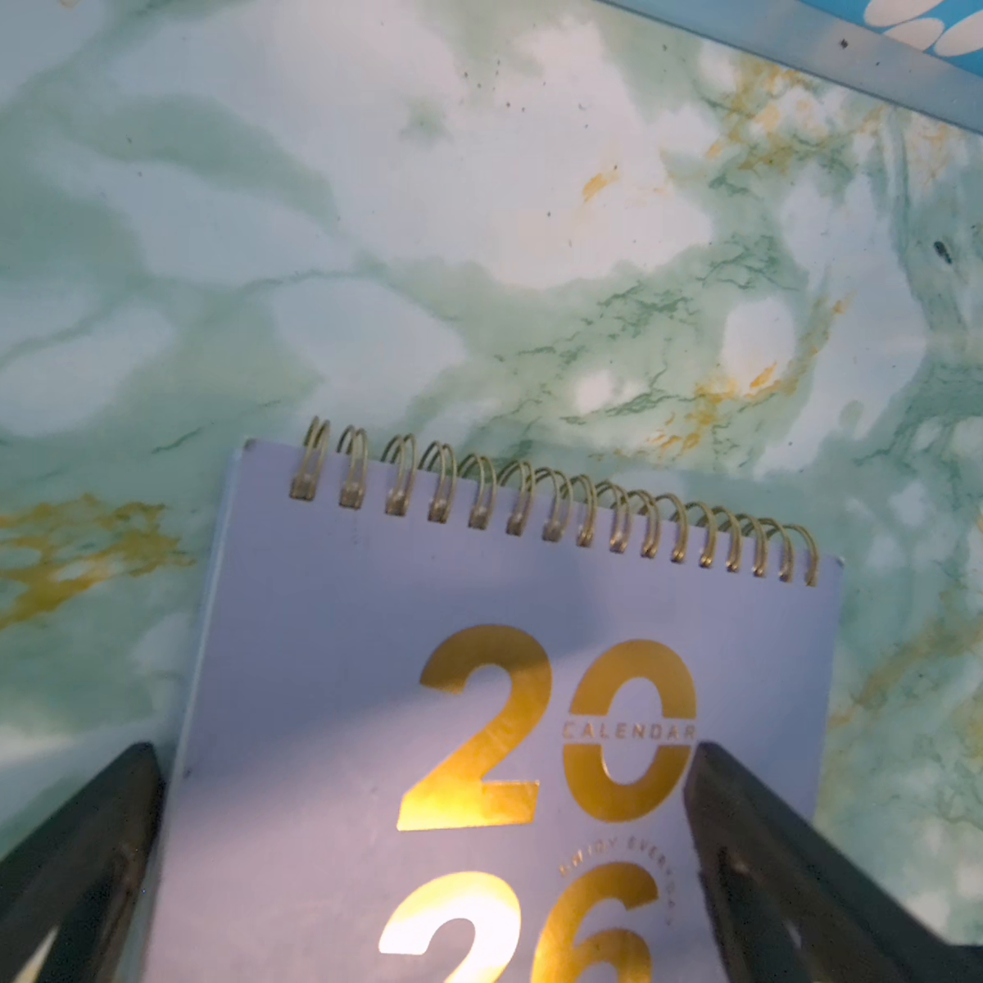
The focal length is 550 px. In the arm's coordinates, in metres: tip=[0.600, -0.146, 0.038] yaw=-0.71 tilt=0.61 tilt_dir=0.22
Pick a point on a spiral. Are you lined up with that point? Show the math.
Spiral: at (554, 502)
Going straight down, the gripper lands at: (394, 746)
Error right in the image ≈ 0.036 m
Error up in the image ≈ 0.043 m
Image right, in the arm's axes = (cos(yaw), sin(yaw)) = (cos(-0.71), sin(-0.71)) = (0.758, -0.652)
Image up, in the arm's axes = (-sin(yaw), cos(yaw)) = (0.652, 0.758)
Move = error right * image right + error up * image up = 0.036 * (0.758, -0.652) + 0.043 * (0.652, 0.758) = (0.055, 0.009) m
Goal = tip + move = (0.600, -0.146) + (0.055, 0.009) = (0.655, -0.137) m
Length of the move = sqrt(0.055^2 + 0.009^2) = 0.056 m
Lined up (within 0.02 m)? 0.056 >= 0.02, so no
